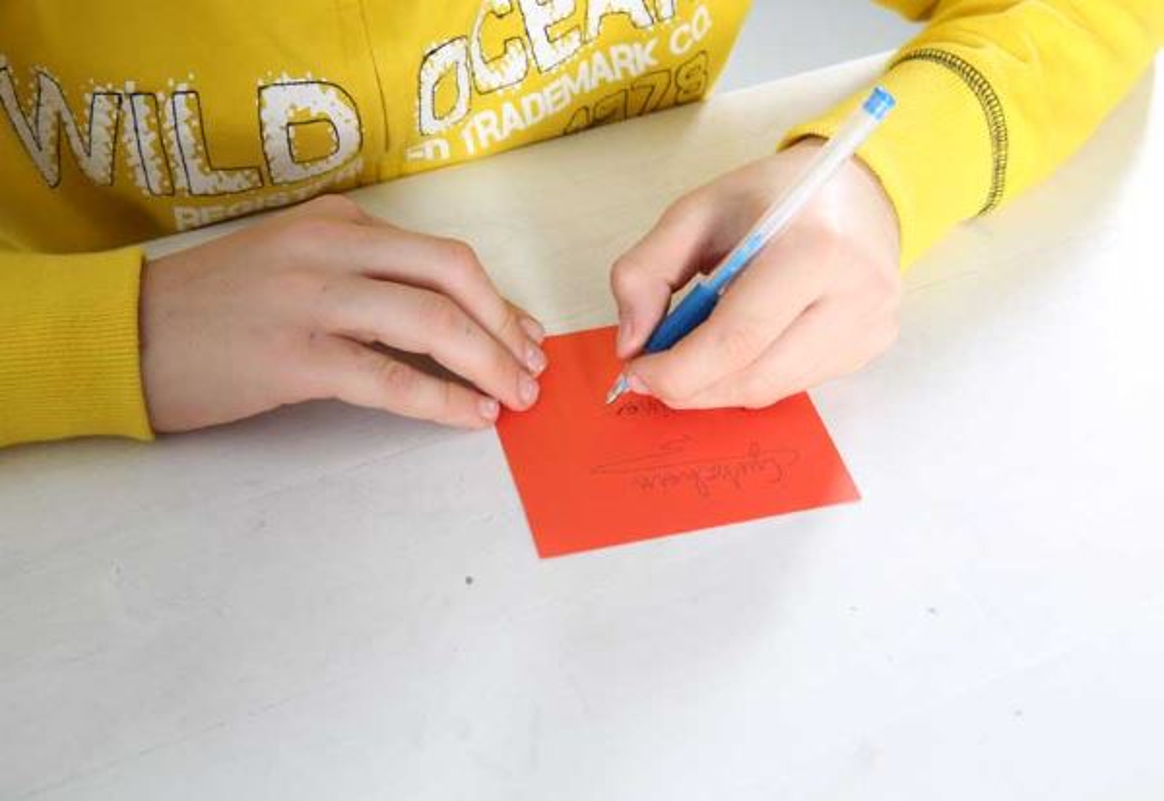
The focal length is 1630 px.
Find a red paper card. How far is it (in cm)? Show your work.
Pixel: (656, 456)
Opposite edges: (501, 441), (850, 480)
Apparent span = √((850 − 501)² + (480 − 441)²) = 351 px
Real span ≈ 12.1 cm
Depth = focal length × real span / apparent span = 1630 × 12.1 / 351 = 56.2 cm
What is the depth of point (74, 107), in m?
0.640
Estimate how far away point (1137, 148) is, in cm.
68.9
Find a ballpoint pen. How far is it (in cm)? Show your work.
Pixel: (767, 227)
Opposite edges: (608, 402), (891, 96)
Apparent span = √((891 − 608)² + (402 − 96)²) = 417 px
Real span ≈ 13.9 cm
Depth = focal length × real span / apparent span = 1630 × 13.9 / 417 = 54.3 cm
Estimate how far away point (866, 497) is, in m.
0.554
